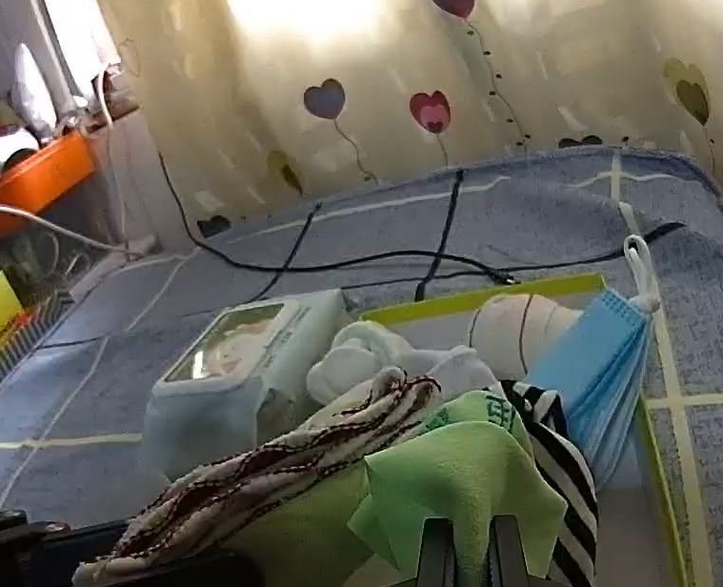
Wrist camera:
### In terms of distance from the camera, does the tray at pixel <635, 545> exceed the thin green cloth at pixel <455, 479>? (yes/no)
Yes

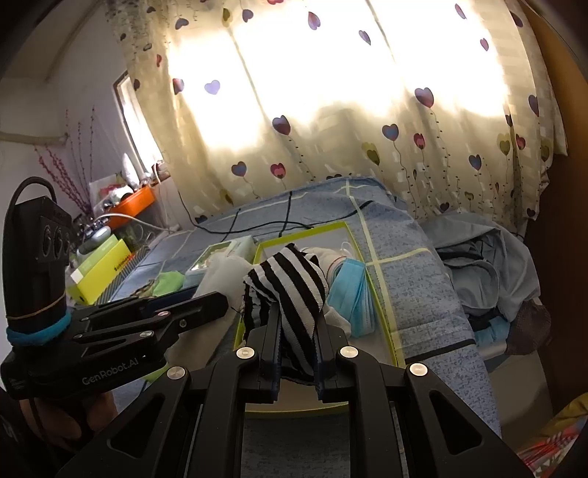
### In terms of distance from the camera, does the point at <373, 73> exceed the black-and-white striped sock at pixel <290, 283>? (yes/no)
Yes

